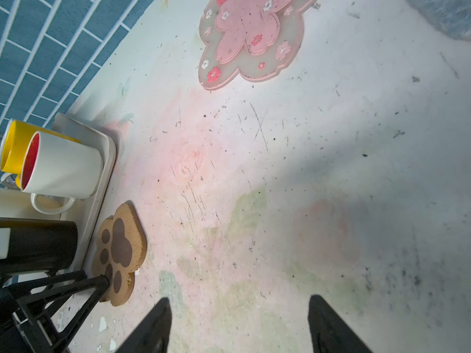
Question: Tell me the sideways distance I'd have to cover to line up with the paw-print coaster seen at (121, 241).
Answer: Left by 15 cm.

Question: How much more forward travel do the fingers need to be level with the pink flower-shaped coaster seen at (251, 31)?
Answer: 19 cm.

Question: sideways and vertical correction to aim the gripper at the pink flower-shaped coaster seen at (251, 31)?
Answer: Right by 2 cm and up by 13 cm.

Question: Say whether the cream rectangular tray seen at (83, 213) is left of the gripper. (yes/no)
Answer: Yes.

